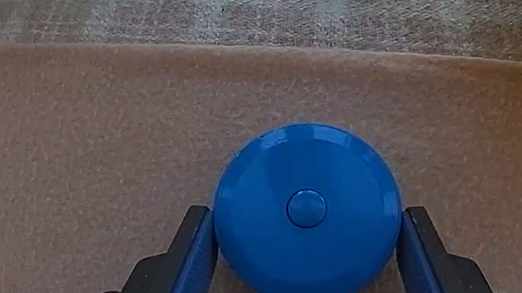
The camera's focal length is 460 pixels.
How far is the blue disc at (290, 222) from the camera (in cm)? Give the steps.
Real span ~ 4.7 cm
Edges: (226, 257), (389, 170)
Span in the image = sqrt((389 - 226)**2 + (257 - 170)**2) = 185 px
Distance = focal length * real span / span in the image = 460 * 4.7 / 185 = 11.7 cm
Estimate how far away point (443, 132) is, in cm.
14.8
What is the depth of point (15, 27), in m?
0.180
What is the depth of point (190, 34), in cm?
17.2
